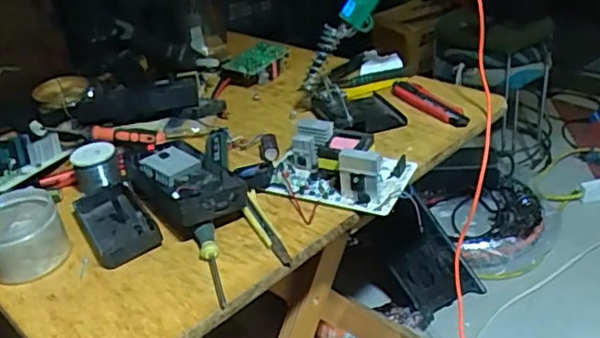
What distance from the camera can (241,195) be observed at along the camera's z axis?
62.1 centimetres

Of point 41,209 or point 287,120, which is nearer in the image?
point 41,209

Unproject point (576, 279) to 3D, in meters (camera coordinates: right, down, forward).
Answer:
(0.581, 0.232, 1.235)

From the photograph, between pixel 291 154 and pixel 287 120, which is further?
pixel 287 120

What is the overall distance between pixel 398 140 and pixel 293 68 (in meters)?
0.295

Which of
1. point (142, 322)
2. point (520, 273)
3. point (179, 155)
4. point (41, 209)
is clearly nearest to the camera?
point (142, 322)

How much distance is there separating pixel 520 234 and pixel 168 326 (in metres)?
1.001

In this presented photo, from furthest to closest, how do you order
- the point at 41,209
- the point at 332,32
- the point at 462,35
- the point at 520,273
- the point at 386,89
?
the point at 462,35 → the point at 520,273 → the point at 386,89 → the point at 332,32 → the point at 41,209

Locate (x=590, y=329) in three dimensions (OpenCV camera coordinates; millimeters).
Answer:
(563, 310, 1140)

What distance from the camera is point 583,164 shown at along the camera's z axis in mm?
1563

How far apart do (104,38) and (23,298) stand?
0.723 m

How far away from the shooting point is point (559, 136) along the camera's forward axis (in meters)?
1.689

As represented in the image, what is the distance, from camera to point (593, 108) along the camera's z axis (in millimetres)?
1832

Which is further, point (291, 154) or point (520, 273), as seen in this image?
point (520, 273)

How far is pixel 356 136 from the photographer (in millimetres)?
669

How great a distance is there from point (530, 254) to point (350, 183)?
0.804 m

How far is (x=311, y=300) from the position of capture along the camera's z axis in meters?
0.780

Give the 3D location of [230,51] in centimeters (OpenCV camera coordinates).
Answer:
(-11.5, -19.4, 97.8)

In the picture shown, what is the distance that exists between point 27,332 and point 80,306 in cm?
4.8

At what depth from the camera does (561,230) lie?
1333 mm

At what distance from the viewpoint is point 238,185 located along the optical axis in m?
0.625

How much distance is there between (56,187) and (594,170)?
135.1 cm

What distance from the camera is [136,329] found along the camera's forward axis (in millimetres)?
515
